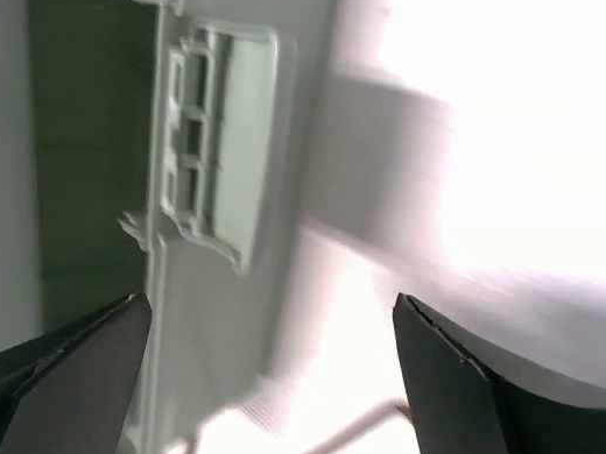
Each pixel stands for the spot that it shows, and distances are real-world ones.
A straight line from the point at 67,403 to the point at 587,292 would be 20 cm long.
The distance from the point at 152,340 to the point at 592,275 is 21 cm.
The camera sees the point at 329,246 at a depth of 28 cm.
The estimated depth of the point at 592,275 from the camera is 19 cm.
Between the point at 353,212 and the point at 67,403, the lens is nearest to the point at 67,403.
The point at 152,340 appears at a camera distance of 23 cm.
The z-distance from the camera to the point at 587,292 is 19 cm.
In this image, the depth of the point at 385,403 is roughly 27 cm.
